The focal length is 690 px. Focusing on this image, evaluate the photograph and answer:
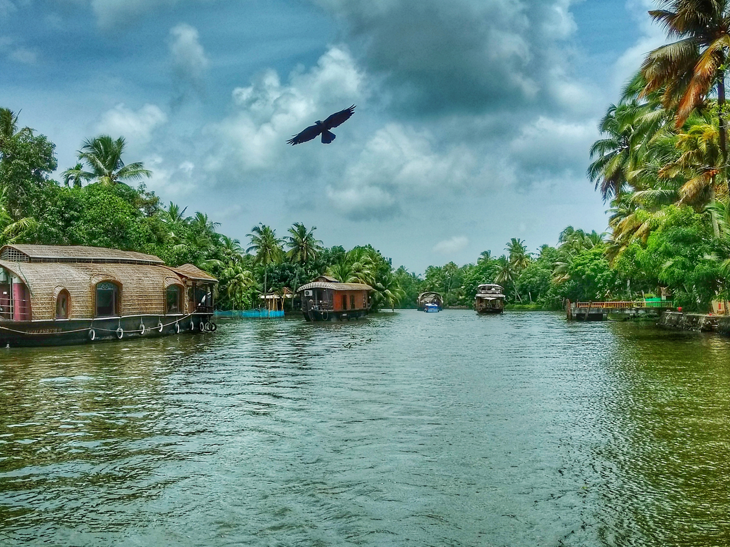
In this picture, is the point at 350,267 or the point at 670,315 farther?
the point at 350,267

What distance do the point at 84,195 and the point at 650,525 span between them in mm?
32847

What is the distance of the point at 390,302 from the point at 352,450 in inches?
2780

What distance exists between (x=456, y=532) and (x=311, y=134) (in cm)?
514

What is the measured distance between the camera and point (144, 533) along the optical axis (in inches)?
187

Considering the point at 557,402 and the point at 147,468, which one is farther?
the point at 557,402

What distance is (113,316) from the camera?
26.0 m

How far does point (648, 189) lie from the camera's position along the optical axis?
35.7m

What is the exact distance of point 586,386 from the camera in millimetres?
12274

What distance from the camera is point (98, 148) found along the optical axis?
41.0 m

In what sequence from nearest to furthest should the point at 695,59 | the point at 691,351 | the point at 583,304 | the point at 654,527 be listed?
the point at 654,527
the point at 691,351
the point at 695,59
the point at 583,304

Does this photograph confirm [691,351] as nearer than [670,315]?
Yes

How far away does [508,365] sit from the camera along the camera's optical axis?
1593 cm

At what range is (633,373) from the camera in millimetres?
14075

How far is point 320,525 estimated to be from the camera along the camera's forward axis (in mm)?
4946

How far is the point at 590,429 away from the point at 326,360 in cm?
981

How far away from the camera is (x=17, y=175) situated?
33559 millimetres

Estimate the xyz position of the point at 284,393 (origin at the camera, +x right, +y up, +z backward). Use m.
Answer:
(-1.36, -2.00, -11.35)

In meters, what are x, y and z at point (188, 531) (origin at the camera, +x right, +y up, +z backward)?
(-1.26, -1.84, -4.81)

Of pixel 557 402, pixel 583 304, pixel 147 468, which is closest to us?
pixel 147 468

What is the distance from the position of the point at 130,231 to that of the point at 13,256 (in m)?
10.1

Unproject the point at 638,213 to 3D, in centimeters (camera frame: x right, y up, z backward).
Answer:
(1219, 267, -3155)

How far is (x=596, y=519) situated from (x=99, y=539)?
3538 mm
